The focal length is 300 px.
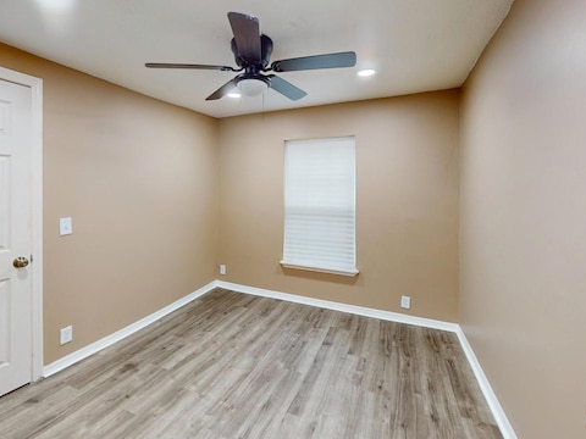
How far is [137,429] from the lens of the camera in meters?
1.71

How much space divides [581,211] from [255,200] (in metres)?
3.23

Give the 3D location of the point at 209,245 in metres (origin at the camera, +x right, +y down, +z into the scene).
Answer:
(-1.19, 0.37, 4.06)

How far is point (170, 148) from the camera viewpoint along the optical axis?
330cm

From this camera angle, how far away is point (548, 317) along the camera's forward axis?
135 centimetres

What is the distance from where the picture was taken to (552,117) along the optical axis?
4.30 feet

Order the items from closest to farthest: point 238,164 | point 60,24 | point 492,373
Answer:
1. point 60,24
2. point 492,373
3. point 238,164

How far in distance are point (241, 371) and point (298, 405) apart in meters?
0.56

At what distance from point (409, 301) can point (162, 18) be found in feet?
10.8

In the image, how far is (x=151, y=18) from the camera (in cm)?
168

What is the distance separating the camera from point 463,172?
2899mm

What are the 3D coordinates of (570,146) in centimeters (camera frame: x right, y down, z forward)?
(102, -27, 119)

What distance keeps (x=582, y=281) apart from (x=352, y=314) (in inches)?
101

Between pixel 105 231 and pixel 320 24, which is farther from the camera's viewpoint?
pixel 105 231

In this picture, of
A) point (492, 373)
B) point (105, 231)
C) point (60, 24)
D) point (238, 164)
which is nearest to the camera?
point (60, 24)

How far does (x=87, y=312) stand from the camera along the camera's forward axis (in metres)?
2.42

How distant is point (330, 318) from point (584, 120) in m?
2.76

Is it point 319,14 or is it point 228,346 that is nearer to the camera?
point 319,14

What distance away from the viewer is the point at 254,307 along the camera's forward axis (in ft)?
11.7

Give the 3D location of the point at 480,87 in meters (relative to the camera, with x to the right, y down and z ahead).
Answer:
(1.38, -0.98, 2.32)

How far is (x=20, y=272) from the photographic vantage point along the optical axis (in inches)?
77.3

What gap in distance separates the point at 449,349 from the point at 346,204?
5.68 ft

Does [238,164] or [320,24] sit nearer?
[320,24]
